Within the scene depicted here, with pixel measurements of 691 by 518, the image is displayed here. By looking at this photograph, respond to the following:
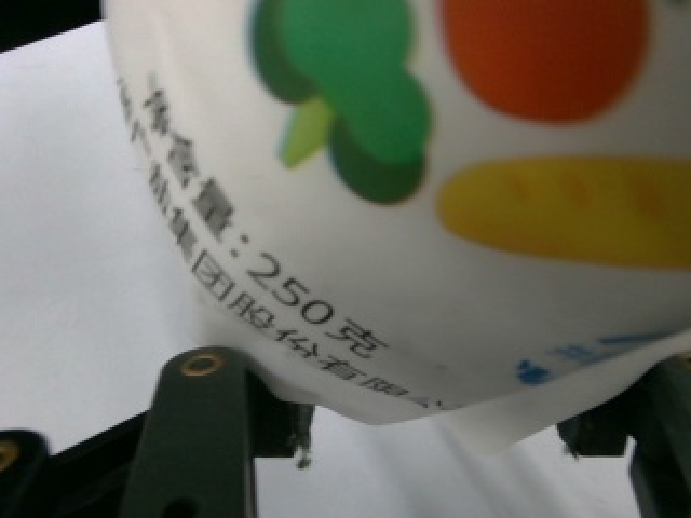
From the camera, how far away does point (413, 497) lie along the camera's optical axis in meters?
0.120

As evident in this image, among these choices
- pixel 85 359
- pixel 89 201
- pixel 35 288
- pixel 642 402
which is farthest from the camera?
pixel 89 201

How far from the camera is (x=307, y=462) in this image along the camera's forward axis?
0.416ft

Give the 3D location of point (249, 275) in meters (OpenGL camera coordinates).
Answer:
(-0.012, -0.002, -0.059)

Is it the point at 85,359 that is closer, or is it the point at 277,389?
the point at 277,389

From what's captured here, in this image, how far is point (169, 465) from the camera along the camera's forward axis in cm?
5.4

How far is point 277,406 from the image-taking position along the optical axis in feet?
0.243

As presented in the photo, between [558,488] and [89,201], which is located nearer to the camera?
[558,488]

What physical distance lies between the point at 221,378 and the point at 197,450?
1.2 centimetres

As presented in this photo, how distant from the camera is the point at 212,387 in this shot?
65 millimetres

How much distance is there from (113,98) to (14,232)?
0.101 metres

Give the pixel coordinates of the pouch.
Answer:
(489, 216)

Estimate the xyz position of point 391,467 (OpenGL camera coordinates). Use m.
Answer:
(0.013, -0.056, -0.125)

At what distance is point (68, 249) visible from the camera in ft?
0.660

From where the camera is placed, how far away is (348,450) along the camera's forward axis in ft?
0.428

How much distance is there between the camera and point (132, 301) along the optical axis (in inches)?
7.00

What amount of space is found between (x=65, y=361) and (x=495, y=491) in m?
0.143

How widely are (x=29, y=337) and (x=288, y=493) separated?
11.4 cm
